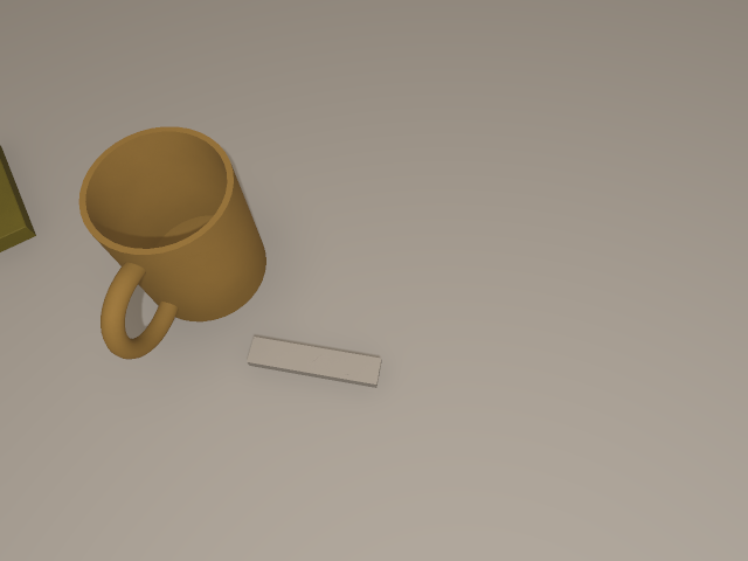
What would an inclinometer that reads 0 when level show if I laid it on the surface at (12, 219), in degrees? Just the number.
0

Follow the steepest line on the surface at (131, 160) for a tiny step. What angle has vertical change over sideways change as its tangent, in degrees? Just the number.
90

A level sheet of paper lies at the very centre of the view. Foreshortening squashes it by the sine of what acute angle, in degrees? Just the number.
65

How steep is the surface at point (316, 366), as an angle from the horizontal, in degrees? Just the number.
1

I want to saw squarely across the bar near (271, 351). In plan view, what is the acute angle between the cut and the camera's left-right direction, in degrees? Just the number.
78

